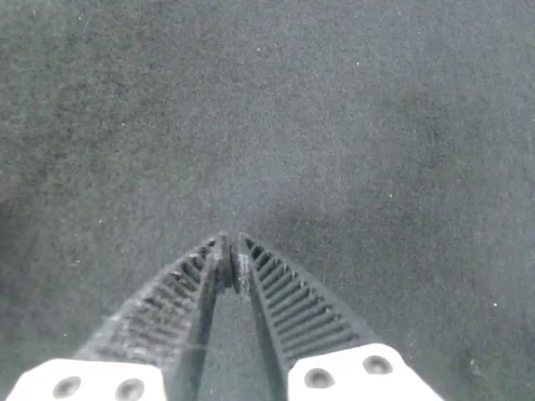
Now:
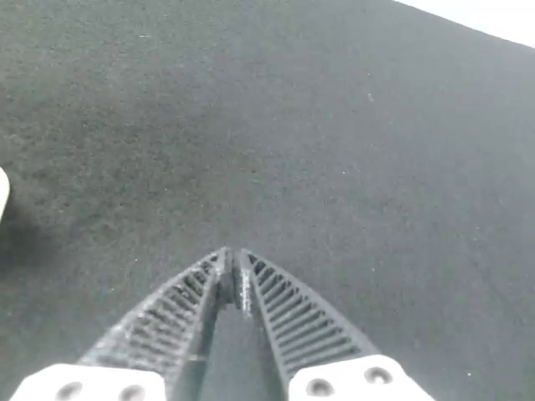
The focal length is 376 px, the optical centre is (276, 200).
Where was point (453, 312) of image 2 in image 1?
[484, 235]
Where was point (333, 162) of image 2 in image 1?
[344, 57]
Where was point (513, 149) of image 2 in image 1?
out of view
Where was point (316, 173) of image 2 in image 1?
[320, 76]
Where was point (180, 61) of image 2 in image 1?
out of view
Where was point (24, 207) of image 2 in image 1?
out of view
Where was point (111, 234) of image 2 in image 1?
[70, 187]
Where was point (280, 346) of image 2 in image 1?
moved
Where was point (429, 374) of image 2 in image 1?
[448, 307]
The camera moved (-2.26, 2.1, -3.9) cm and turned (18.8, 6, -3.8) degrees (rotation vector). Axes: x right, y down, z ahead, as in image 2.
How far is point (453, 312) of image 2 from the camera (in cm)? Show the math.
In image 1: (484, 235)
Lens distortion: small
With the camera's turn undone = (484, 235) rotated by (-18.8, -6, 3.8) degrees = (445, 376)
Shift in y = 376 - 312 = 64 px
Pixels from centre = 376 - 200 = 176 px
Depth = (focal length * move down - pixels from centre * move ahead) / shift = (376 * 2.1 - 176 * (-3.9)) / 64 = (789.6 - (-686.4)) / 64 = 1476 / 64 = 23.1 cm
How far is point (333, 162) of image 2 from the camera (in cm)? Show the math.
In image 1: (344, 57)
Lens distortion: small
With the camera's turn undone = (344, 57) rotated by (-18.8, -6, 3.8) degrees = (305, 191)
Shift in y = 191 - 162 = 29 px
Pixels from centre = 191 - 200 = -9 px
Depth = (focal length * move down - pixels from centre * move ahead) / shift = (376 * 2.1 - (-9) * (-3.9)) / 29 = (789.6 - 35.1) / 29 = 754.5 / 29 = 26.0 cm
